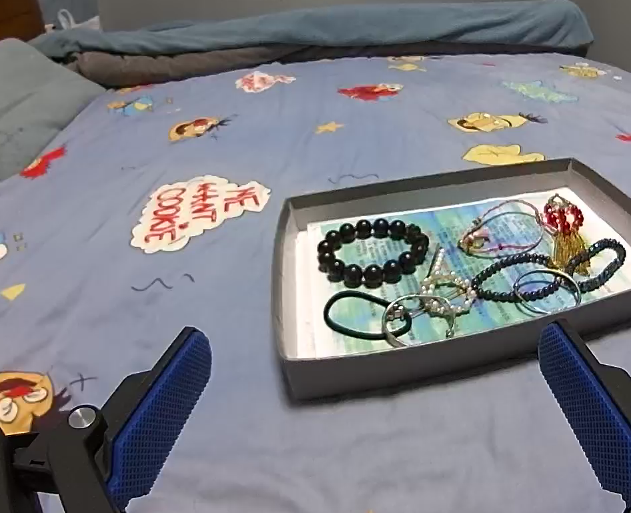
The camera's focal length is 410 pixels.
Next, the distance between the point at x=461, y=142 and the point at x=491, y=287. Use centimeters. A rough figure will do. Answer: Approx. 29 cm.
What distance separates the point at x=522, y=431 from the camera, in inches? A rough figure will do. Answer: Approx. 7 in.
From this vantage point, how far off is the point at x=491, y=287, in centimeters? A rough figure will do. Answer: Approx. 28 cm.
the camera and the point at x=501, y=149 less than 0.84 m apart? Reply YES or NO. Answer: YES.
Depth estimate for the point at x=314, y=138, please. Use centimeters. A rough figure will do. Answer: Approx. 58 cm.
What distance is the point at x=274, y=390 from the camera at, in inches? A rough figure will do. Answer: Approx. 10 in.
